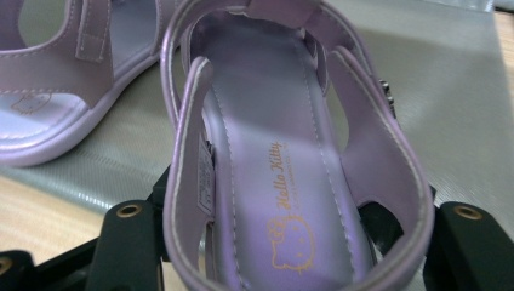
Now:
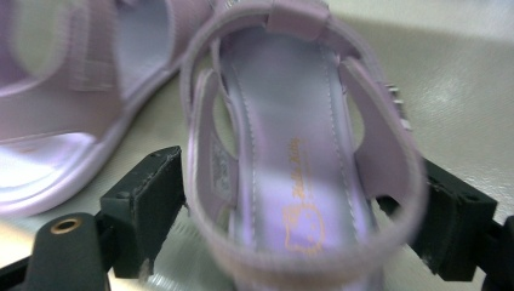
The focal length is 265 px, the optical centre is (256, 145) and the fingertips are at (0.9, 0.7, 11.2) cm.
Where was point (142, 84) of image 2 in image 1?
[129, 65]
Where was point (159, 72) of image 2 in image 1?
[144, 56]
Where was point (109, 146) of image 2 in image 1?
[98, 114]
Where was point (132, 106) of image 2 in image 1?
[120, 82]
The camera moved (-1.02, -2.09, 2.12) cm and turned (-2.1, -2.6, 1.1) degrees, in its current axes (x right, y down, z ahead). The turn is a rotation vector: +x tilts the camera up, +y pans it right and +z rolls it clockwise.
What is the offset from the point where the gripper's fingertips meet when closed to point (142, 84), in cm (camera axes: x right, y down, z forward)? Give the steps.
In image 1: (129, 65)
Lens distortion: small
Corrected for the turn = (129, 65) rotated by (2.1, 2.6, -1.1) degrees = (141, 58)
Parallax in y = 58 - 84 = -26 px
Pixels from centre = 58 - 145 = -87 px
Depth = (focal length * move down - pixels from centre * move ahead) / parallax = (265 * (-2.09) - (-87) * 2.12) / (-26) = (-553.85 - (-184.44)) / (-26) = -369.41 / (-26) = 14.2 cm
Right of the camera = (x - centre x) * depth / focal length = (142 - 256) * 14.2 / 265 = -6.1 cm
Down from the camera = (y - centre y) * depth / focal length = (84 - 145) * 14.2 / 265 = -3.3 cm
From the fingertips = (right, down, depth) - fingertips = (-6.1, -3.3, 14.2) - (0.9, 0.7, 11.2) = (-7.0, -4.0, 3.0) cm
Would closing now pinch that exact spot? no
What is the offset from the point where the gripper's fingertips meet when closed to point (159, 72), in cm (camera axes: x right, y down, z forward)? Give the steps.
In image 1: (144, 56)
Lens distortion: small
Corrected for the turn = (144, 56) rotated by (2.1, 2.6, -1.1) degrees = (155, 49)
Parallax in y = 49 - 72 = -23 px
Pixels from centre = 49 - 145 = -96 px
Depth = (focal length * move down - pixels from centre * move ahead) / parallax = (265 * (-2.09) - (-96) * 2.12) / (-23) = (-553.85 - (-203.52)) / (-23) = -350.33 / (-23) = 15.2 cm
Right of the camera = (x - centre x) * depth / focal length = (159 - 256) * 15.2 / 265 = -5.6 cm
Down from the camera = (y - centre y) * depth / focal length = (72 - 145) * 15.2 / 265 = -4.2 cm
From the fingertips = (right, down, depth) - fingertips = (-5.6, -4.2, 15.2) - (0.9, 0.7, 11.2) = (-6.5, -4.9, 4.0) cm
Would closing now pinch that exact spot? no
